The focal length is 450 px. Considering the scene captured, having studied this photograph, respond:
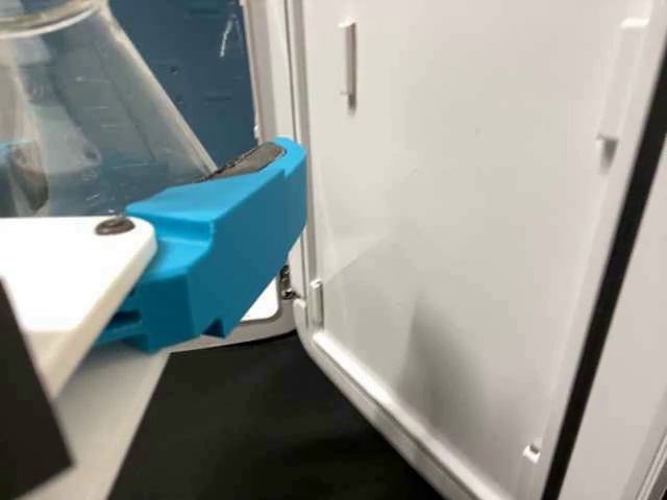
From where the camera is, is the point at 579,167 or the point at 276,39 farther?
the point at 276,39

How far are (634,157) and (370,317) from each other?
0.612 ft

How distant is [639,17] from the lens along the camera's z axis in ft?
0.418

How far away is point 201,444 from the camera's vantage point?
1.046ft

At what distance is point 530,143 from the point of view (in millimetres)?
166

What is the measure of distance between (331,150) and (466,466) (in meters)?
0.197

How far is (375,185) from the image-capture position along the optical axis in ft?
0.826

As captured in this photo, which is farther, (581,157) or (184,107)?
(184,107)

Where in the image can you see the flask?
(95, 116)

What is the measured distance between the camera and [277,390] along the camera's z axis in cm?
35.9

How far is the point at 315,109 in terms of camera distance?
283mm

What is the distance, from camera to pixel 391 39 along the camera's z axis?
0.695ft

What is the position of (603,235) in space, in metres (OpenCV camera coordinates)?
(0.090, -0.005, 0.150)

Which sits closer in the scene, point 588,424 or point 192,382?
point 588,424

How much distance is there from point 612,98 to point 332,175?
0.558 ft

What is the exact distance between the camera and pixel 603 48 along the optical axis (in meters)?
0.137

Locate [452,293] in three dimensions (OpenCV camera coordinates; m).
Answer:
(0.061, 0.021, 0.223)

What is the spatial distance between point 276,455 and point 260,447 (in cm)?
1.4
